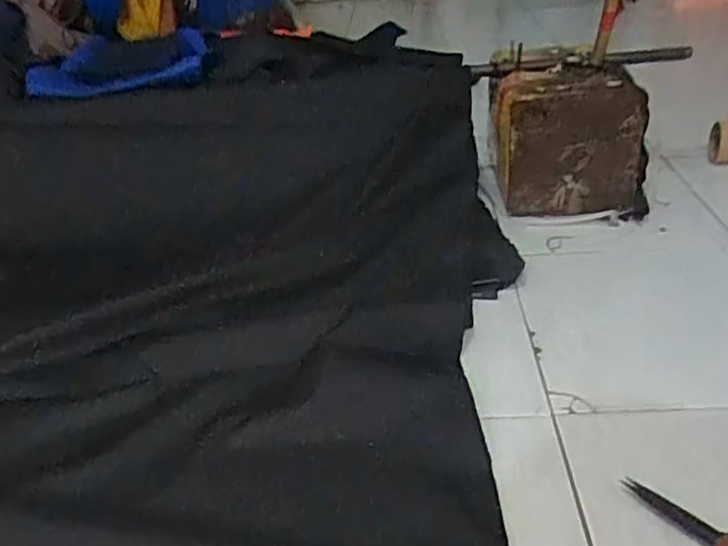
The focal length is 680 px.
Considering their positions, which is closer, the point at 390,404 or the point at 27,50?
the point at 390,404

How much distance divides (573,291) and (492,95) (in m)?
0.493

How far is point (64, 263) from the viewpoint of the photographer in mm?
1671

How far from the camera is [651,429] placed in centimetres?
80.5

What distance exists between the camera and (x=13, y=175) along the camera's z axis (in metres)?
1.641

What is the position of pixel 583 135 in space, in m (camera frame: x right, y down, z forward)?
(0.403, -0.253, 1.240)

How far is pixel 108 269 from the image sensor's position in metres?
1.757

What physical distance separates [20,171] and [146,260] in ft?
1.192

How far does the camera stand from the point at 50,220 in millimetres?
1646

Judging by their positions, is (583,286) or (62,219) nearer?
(583,286)

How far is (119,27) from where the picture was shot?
2112 mm

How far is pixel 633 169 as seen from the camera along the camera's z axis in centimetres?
128.9

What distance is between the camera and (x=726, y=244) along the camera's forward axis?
1.306 m

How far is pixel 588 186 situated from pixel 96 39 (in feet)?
5.208

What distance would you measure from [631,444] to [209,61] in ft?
5.764

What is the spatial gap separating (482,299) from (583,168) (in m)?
0.368

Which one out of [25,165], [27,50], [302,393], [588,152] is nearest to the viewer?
[302,393]

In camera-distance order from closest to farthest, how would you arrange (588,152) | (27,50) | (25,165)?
(588,152) < (25,165) < (27,50)

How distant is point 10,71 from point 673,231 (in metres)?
1.920

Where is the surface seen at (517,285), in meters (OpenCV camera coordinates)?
(0.261, 0.020, 1.147)

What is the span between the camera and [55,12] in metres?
2.028

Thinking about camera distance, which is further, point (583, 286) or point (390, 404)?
point (583, 286)

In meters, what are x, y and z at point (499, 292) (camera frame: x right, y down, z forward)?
(0.224, 0.032, 1.118)
